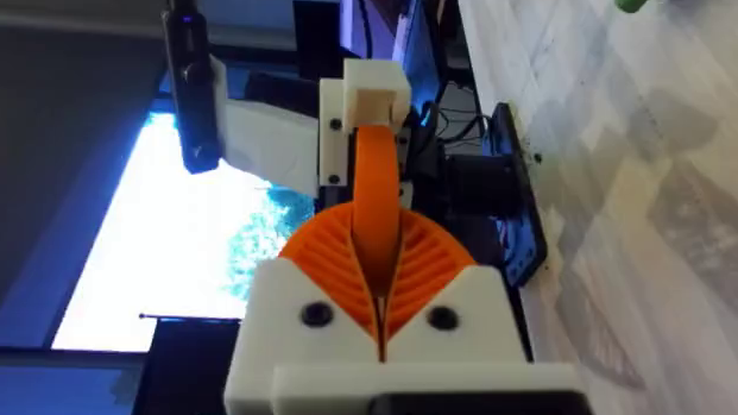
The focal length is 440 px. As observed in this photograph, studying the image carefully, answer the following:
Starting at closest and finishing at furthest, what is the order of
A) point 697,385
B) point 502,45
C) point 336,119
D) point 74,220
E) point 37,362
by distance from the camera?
point 697,385
point 336,119
point 502,45
point 37,362
point 74,220

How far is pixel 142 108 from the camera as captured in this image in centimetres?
324.2

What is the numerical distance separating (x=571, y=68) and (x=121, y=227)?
2977mm

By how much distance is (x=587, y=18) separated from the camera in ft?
1.083

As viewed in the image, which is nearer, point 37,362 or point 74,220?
point 37,362

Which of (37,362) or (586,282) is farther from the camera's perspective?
(37,362)

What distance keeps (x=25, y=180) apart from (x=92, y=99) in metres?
0.785

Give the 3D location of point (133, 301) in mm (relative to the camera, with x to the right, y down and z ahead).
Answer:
(-1360, 544, 2536)

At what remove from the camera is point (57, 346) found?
90.80 inches

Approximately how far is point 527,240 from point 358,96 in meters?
0.250

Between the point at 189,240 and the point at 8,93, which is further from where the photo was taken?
the point at 8,93

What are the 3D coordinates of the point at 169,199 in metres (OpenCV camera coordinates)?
(-1.345, -0.057, 2.946)

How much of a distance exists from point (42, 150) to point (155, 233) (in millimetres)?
946

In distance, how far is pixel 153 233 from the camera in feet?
9.161

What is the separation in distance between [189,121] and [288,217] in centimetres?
277.0

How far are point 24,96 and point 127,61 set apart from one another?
75.1 cm

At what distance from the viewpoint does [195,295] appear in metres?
2.646

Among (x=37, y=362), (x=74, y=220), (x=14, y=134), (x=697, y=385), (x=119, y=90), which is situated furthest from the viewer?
(x=119, y=90)

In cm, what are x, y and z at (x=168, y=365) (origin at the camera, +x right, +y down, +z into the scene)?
(-82.6, 65.2, 180.6)

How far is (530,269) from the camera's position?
0.393m

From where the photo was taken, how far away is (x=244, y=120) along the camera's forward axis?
32.9 cm

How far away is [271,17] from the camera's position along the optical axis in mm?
3589

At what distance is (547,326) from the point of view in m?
0.367
